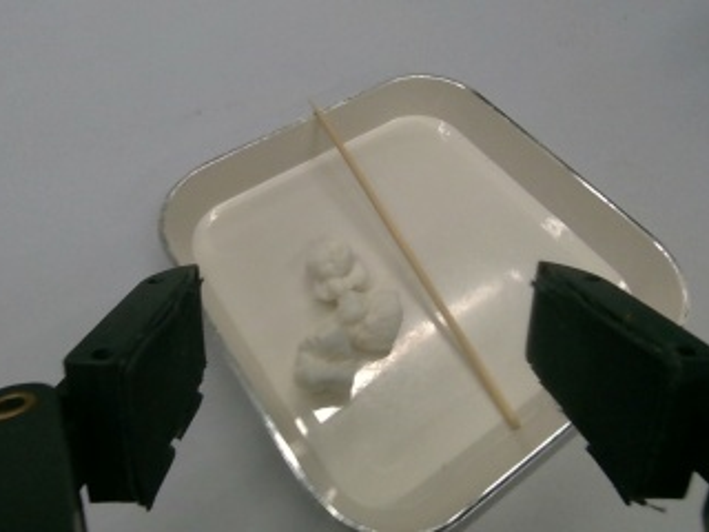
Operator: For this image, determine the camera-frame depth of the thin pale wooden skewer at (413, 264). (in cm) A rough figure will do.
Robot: It's 19 cm away.
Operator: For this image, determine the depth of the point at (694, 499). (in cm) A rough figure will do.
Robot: It's 15 cm away.
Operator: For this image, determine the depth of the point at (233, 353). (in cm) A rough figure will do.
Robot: It's 15 cm away.
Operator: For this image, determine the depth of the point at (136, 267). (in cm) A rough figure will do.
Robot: It's 18 cm away.
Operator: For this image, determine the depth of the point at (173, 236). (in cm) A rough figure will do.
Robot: It's 17 cm away.
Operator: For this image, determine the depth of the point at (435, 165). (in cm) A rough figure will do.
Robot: It's 22 cm away.
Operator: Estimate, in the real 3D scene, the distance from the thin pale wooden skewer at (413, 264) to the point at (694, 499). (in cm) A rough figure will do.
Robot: 11 cm or so.
